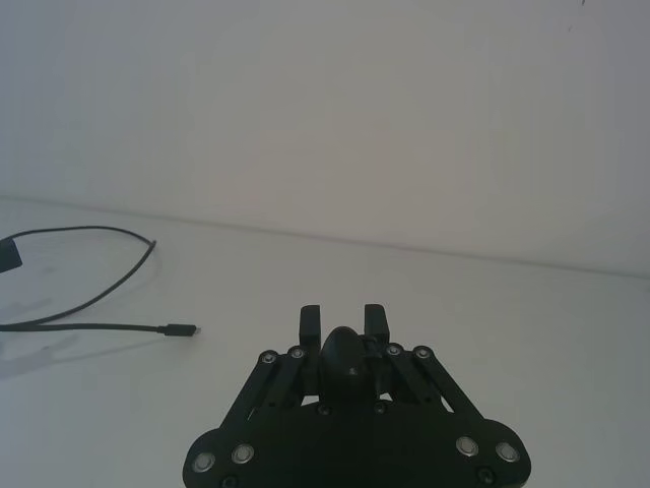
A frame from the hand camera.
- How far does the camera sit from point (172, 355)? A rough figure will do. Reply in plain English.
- Point (172, 355) appears at a camera distance of 43 cm.
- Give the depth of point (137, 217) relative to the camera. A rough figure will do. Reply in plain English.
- Point (137, 217) sits 70 cm from the camera.
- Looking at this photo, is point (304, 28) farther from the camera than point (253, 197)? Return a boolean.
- False
